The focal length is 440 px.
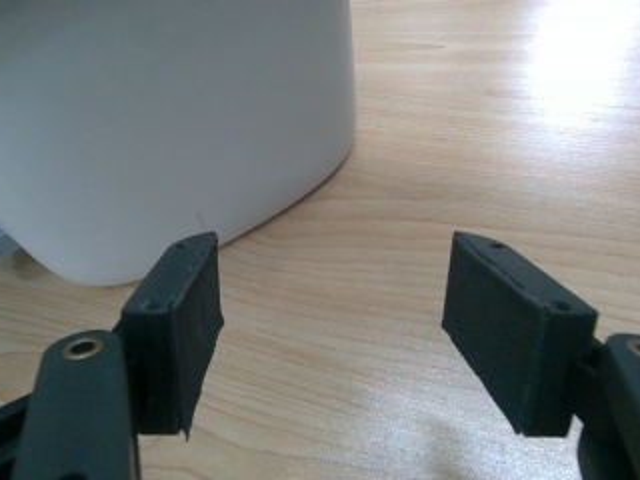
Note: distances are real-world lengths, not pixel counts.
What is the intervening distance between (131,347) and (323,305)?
108mm

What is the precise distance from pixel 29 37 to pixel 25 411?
10.0 centimetres

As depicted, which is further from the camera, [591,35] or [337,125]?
[591,35]

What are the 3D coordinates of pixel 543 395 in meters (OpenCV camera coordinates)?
(0.037, 0.026, 0.074)

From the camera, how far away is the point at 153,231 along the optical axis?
0.171 m

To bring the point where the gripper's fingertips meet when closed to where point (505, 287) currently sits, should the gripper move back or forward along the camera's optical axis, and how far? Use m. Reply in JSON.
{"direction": "back", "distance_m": 0.033}

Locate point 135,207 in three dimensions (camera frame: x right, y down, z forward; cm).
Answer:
(-7.0, -1.3, 16.1)

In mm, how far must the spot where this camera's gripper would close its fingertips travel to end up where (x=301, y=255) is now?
77

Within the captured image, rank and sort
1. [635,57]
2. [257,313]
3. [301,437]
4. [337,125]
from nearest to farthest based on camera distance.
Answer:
[301,437], [257,313], [337,125], [635,57]

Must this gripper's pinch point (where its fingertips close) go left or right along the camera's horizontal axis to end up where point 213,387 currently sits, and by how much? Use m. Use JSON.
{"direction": "left", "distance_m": 0.041}

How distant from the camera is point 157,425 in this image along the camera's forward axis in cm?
7.1

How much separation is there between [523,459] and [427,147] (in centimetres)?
14.5

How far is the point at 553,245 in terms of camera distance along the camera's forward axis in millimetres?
173

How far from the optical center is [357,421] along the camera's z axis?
0.460ft

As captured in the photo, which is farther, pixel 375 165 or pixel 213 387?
pixel 375 165

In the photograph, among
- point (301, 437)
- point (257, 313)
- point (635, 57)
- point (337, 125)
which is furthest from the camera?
point (635, 57)

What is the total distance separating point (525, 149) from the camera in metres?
0.210

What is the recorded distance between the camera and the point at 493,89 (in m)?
0.246

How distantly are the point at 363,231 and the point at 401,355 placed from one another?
6.0cm

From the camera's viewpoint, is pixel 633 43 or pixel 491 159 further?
pixel 633 43

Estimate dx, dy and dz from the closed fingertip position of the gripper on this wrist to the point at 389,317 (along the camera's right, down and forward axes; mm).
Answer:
(23, 22, 51)

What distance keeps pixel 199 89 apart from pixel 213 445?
0.393ft

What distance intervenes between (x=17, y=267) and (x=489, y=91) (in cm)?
26.9

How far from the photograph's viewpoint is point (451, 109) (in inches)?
9.45

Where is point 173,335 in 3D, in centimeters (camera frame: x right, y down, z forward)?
(-2.3, 1.5, 6.8)

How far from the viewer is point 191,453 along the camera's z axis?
140 millimetres

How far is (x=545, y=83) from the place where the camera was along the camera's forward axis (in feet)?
0.793
